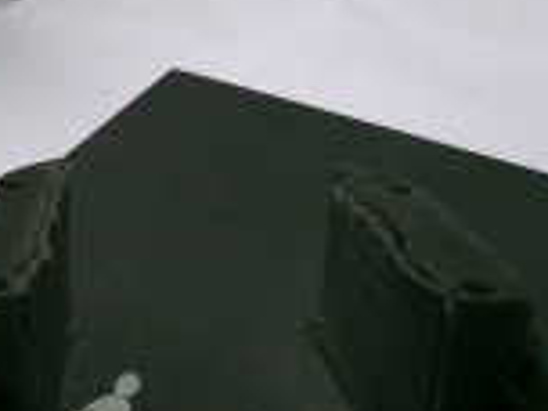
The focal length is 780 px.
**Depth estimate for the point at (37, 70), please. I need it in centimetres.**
31.2 centimetres.

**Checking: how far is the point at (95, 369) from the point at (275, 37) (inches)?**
7.6 inches.

